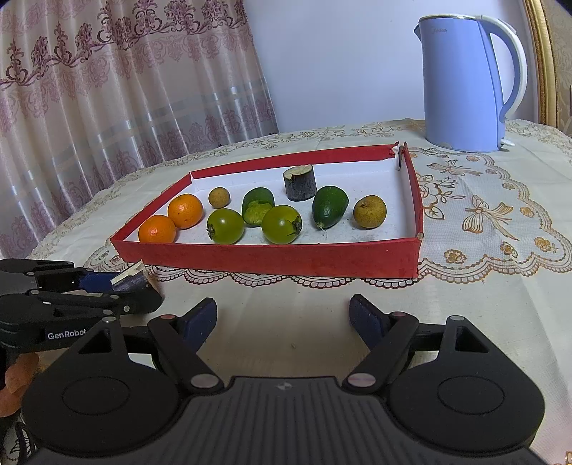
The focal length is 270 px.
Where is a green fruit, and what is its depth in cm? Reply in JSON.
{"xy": [330, 202], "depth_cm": 23.0}
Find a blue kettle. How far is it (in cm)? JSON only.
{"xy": [465, 108], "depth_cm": 30.2}
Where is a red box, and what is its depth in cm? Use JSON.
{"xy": [392, 257], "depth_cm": 16.0}
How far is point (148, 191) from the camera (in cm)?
50.3
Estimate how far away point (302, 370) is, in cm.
13.4
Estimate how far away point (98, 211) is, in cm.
50.8
